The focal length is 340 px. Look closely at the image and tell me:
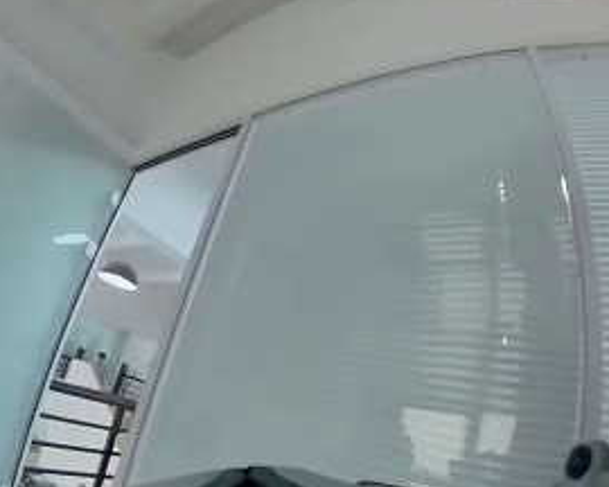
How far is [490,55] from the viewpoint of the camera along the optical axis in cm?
109.6

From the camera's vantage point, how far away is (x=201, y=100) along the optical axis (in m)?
1.957

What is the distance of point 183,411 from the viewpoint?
2.880ft

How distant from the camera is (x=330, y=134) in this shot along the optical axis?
1.228 m

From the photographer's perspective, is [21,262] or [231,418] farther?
[21,262]

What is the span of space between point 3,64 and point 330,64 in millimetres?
1628

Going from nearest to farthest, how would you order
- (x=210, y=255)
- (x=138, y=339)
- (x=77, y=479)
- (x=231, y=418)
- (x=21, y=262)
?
(x=231, y=418)
(x=210, y=255)
(x=21, y=262)
(x=77, y=479)
(x=138, y=339)

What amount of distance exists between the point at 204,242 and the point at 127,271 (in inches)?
93.13

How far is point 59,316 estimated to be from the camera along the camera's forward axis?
149.0cm

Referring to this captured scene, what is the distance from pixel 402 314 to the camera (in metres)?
0.775

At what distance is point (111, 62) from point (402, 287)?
2296mm

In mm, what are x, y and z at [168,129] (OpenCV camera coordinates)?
(-807, -720, 1974)

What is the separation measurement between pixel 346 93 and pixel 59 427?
2.394 metres

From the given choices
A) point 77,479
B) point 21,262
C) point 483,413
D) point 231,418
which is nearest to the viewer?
point 483,413

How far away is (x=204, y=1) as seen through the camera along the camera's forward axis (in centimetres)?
214.2

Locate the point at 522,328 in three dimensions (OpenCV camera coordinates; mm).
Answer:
(454, 157, 647)

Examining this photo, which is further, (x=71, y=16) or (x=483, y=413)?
(x=71, y=16)

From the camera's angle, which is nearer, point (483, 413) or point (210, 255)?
point (483, 413)

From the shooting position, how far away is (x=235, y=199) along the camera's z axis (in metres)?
1.279

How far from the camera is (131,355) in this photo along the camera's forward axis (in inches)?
103.90

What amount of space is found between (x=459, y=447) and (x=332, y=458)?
0.268 metres

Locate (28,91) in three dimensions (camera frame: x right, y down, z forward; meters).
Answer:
(-1.397, -0.878, 1.422)

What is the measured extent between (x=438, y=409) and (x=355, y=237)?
19.25 inches
